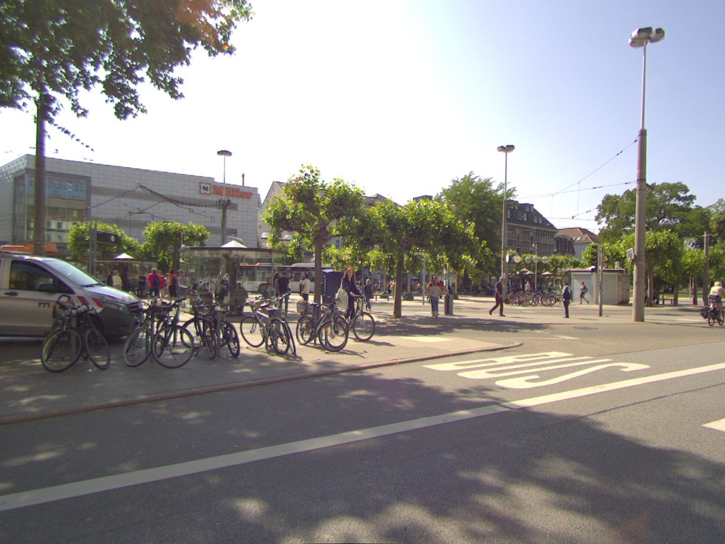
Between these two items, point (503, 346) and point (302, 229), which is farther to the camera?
point (302, 229)

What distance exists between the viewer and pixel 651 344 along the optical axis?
11.2 metres

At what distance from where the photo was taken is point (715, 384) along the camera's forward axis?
22.3ft

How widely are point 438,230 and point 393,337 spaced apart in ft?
28.8

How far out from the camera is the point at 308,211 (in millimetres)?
16673

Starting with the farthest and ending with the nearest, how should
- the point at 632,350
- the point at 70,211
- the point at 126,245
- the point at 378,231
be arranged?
the point at 70,211
the point at 126,245
the point at 378,231
the point at 632,350

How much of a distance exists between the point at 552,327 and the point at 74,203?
57882 mm

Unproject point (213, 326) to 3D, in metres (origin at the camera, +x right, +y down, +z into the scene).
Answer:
(-2.87, 1.01, 8.51)

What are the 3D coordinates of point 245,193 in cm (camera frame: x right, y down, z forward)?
(-1797, -1155, 6819)

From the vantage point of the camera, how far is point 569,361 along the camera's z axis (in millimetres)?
8674

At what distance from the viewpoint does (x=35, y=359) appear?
744cm

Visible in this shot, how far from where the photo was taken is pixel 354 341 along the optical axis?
10412mm

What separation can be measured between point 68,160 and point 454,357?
6035 cm

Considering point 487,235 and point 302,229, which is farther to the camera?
point 487,235

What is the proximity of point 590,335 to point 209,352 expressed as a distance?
10.8 meters

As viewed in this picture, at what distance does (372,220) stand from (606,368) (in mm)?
10792

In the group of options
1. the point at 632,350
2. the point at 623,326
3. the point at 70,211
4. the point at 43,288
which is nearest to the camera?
the point at 43,288

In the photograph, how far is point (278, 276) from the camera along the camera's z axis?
18895mm

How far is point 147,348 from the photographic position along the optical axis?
305 inches

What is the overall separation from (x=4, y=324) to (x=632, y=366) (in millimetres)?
12130

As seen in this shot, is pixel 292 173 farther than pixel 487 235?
No

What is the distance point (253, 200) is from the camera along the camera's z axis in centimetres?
6939

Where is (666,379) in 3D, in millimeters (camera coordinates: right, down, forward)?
(4739, 1614, 7069)
